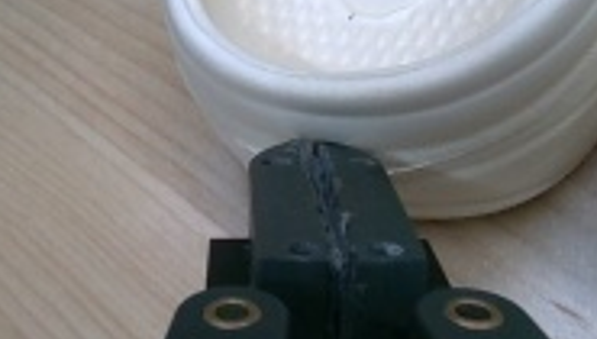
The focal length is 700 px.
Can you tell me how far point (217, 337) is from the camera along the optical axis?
6.8cm

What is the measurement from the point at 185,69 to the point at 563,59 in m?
0.06

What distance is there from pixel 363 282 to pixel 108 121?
107 millimetres

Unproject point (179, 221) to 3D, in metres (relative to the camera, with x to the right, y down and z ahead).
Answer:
(-0.026, 0.011, 0.151)

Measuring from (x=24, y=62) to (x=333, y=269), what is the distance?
134mm

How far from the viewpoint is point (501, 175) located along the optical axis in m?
0.12

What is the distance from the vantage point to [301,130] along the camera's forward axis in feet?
0.35

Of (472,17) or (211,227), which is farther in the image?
(211,227)

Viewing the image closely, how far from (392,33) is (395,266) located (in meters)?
0.05

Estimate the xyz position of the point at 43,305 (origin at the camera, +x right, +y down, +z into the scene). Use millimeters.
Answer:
(-56, 29, 149)

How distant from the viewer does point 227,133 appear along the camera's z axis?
127 mm

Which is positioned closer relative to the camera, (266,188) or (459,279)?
(266,188)

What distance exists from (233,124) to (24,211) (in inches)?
2.76

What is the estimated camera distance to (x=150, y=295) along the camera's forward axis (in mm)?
145

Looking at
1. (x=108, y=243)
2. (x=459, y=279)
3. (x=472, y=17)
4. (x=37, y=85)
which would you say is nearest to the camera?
(x=472, y=17)

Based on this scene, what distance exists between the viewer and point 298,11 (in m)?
0.12

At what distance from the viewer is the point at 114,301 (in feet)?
0.48

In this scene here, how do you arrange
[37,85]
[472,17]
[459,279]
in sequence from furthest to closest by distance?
[37,85]
[459,279]
[472,17]

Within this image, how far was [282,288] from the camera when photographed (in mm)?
79

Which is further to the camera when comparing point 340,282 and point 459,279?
point 459,279

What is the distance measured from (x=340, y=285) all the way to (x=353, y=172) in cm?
2.0

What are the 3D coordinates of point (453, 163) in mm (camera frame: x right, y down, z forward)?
(22, -1, 102)

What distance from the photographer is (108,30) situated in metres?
0.18
